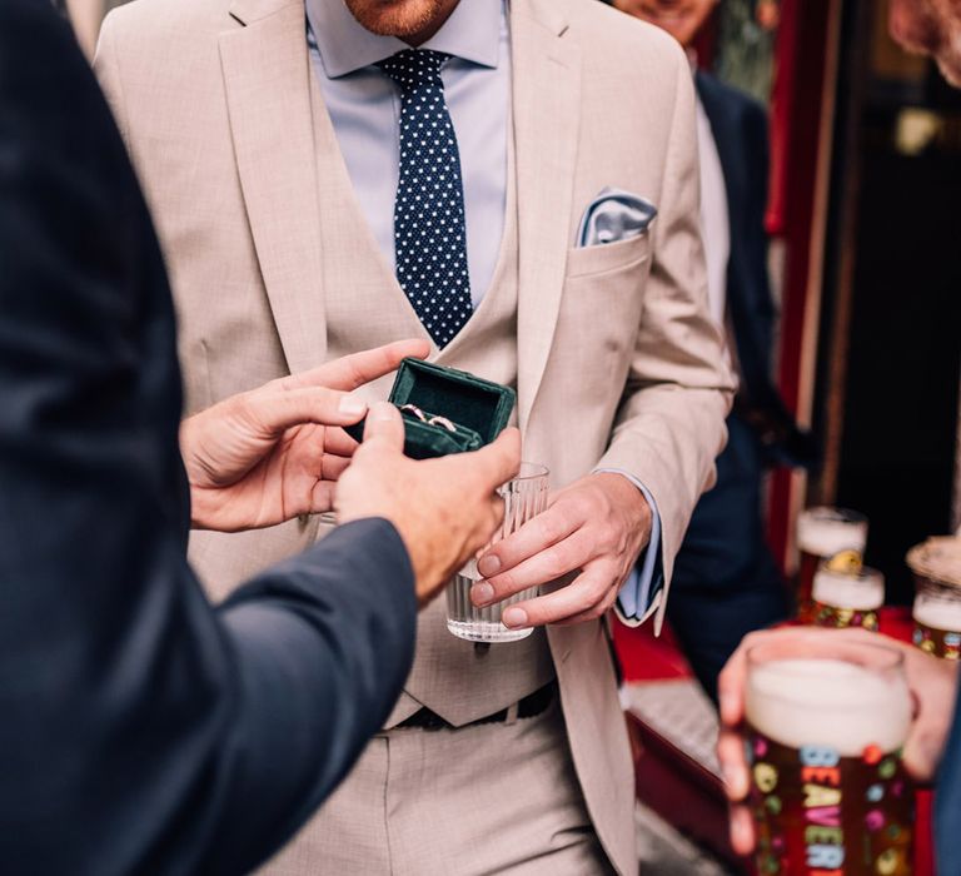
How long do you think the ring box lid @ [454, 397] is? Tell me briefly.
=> It's about 0.3 feet long.
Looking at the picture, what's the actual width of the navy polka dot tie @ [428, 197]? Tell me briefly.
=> Just about 0.2 feet.
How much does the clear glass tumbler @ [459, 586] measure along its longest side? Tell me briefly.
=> 0.6 feet, roughly.
